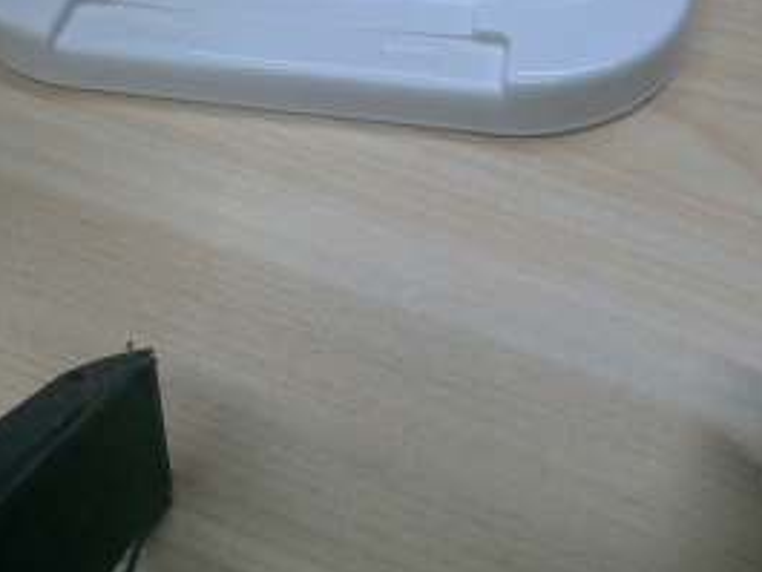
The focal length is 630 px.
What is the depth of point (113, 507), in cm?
7.0
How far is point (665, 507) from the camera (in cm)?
9.6
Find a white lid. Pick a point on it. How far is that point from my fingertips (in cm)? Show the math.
Where the fingertips would meet: pixel (462, 366), depth ≈ 11.2 cm
White lid: pixel (478, 58), depth ≈ 12.6 cm
Ahead = object depth − fingertip depth = 12.6 − 11.2 = 1.4 cm
Right of the fingertips ≈ 0.4 cm
Down from the fingertips ≈ -6.1 cm
Total distance = √(ahead² + right² + down²) = √(1.4² + 0.4² + (-6.1)²) = 6.3 cm
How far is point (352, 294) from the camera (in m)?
0.113
